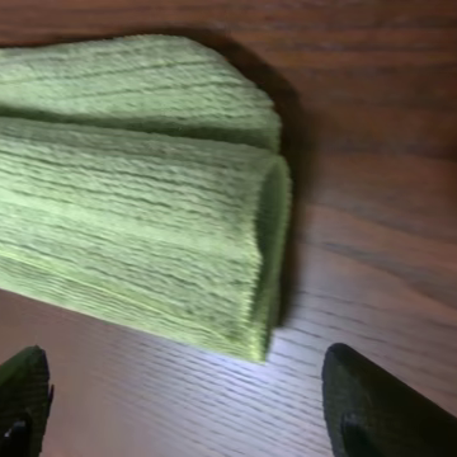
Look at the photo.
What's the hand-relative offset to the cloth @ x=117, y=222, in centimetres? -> 2.5 to the left / 0.6 up / 7.3 forward
